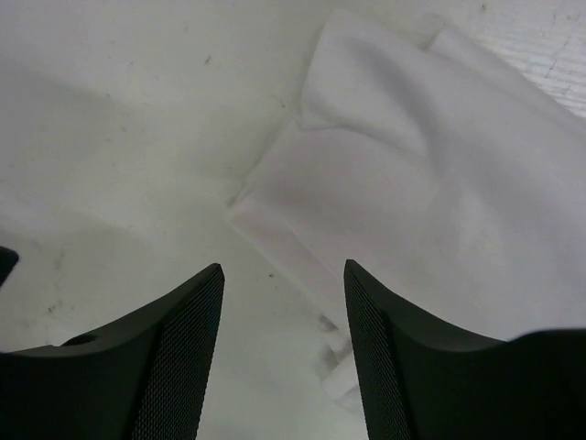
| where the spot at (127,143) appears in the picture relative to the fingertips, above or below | above |
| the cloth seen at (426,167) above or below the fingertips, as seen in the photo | above |
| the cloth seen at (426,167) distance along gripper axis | 2.5 inches |
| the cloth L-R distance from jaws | 3.0 inches right |
